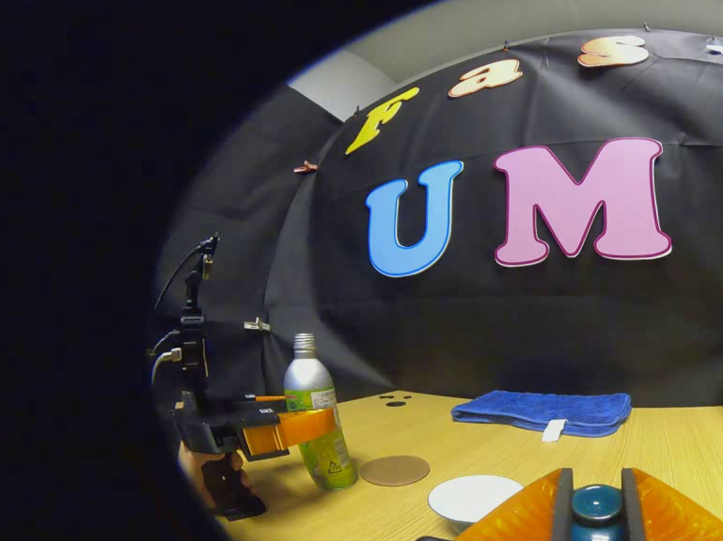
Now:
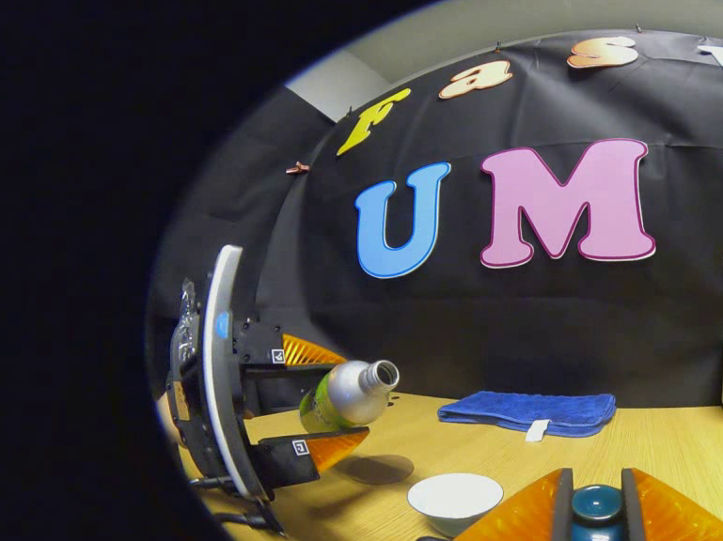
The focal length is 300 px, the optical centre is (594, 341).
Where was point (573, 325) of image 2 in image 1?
[588, 324]
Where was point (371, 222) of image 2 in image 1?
[383, 220]
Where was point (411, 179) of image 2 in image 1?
[423, 178]
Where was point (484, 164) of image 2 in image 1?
[497, 163]
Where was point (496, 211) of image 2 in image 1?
[511, 210]
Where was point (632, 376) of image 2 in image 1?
[647, 375]
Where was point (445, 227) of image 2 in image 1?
[458, 226]
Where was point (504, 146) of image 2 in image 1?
[517, 145]
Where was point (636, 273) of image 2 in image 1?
[652, 272]
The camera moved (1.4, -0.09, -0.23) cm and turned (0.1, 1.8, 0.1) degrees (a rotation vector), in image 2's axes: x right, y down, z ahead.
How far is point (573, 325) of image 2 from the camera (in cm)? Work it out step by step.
Match in image 1: (588, 324)
Lens distortion: small
With the camera's turn undone = (588, 324) rotated by (-0.1, -1.8, -0.1) degrees = (579, 325)
Parallax in x = 579 - 573 = 6 px, too small to triangulate
Depth ~ 64.9 cm
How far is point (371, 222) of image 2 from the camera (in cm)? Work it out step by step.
Match in image 1: (383, 220)
Lens distortion: too large to triangulate
Depth ~ 62.0 cm
